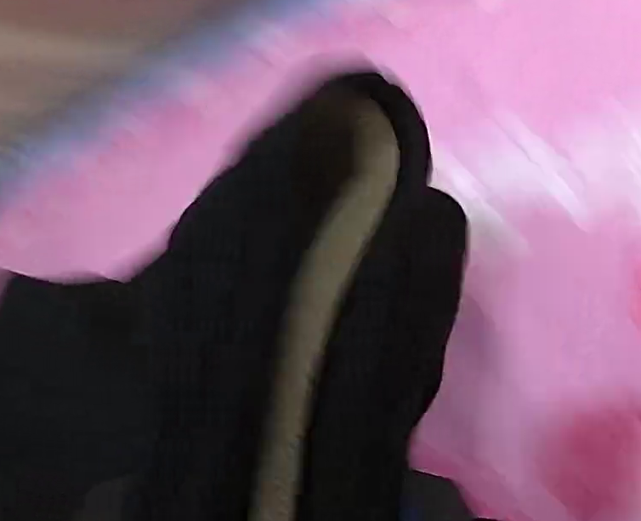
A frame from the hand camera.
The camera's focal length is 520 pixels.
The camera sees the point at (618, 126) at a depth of 6.8 in.
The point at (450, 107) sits 9.3 in from the camera.
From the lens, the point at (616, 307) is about 5.2 in away.
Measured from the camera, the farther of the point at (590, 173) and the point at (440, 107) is the point at (440, 107).
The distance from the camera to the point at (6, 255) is 19.4 in.
